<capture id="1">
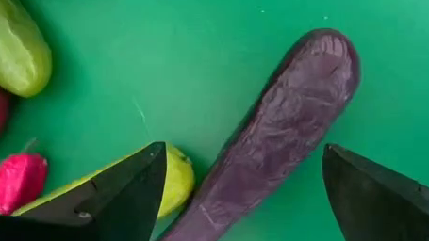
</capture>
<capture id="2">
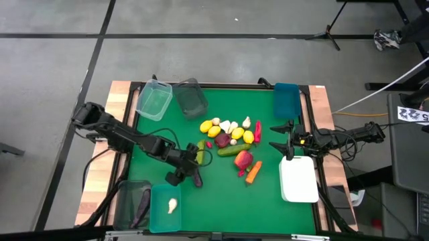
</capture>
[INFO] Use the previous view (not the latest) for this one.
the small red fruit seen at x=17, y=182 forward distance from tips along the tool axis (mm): 57
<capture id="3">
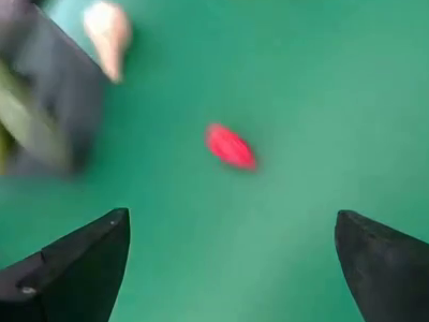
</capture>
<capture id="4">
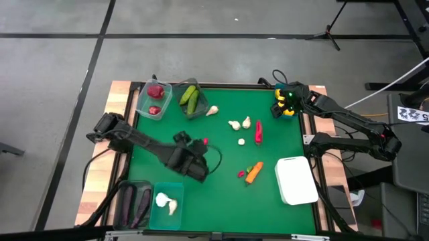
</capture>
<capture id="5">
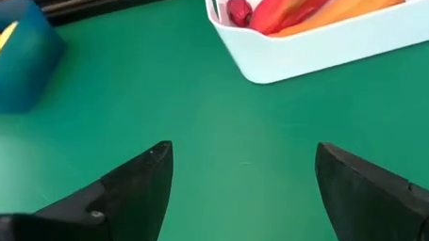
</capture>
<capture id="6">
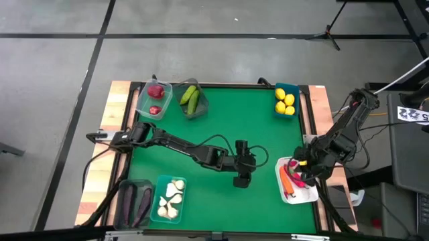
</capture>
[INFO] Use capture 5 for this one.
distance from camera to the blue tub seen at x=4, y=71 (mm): 313
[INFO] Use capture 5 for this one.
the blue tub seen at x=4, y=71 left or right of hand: left
